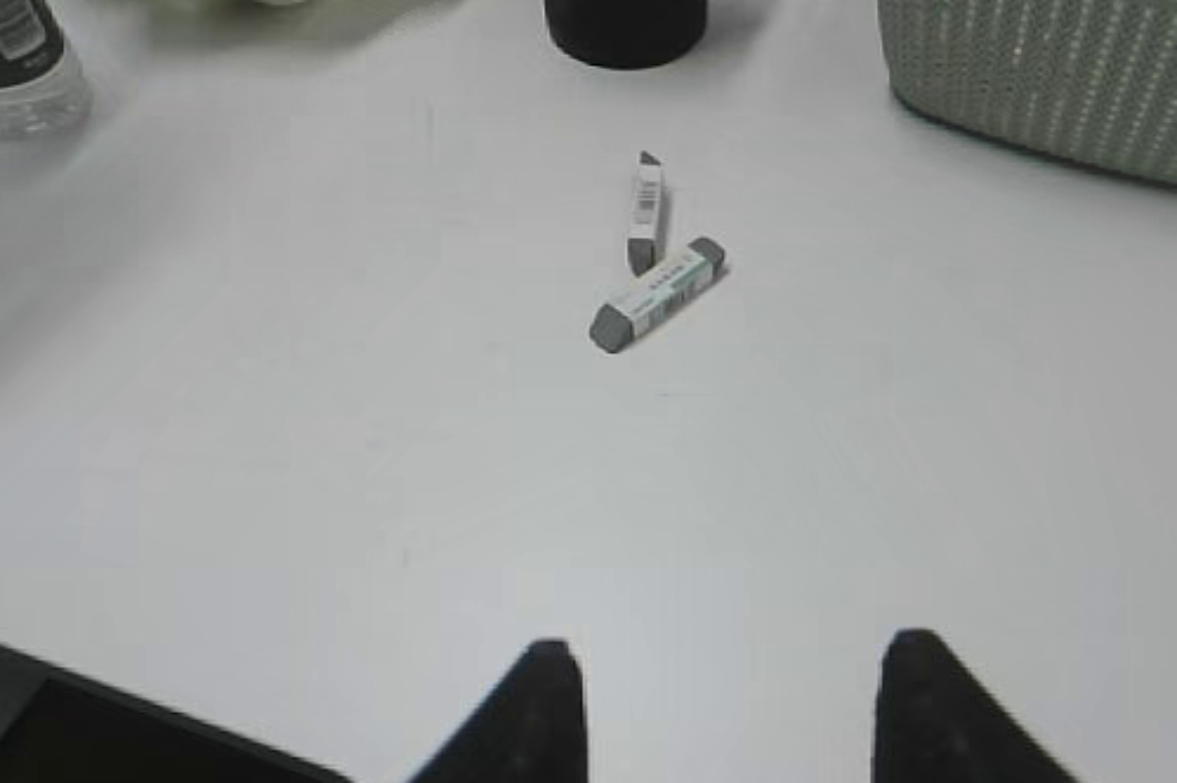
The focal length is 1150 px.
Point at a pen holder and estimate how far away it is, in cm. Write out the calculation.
Pixel: (626, 17)
Endpoints: (548, 16), (706, 16)
Apparent size = 706 - 548 = 158 px
True size: about 7.2 cm
Distance from the camera = focal length * true size / apparent size = 1150 * 7.2 / 158 = 52.4 cm
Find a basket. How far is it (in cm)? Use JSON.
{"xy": [1164, 71], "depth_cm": 44.2}
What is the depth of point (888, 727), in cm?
11.2
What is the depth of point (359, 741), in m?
0.344
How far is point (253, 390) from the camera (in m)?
0.418
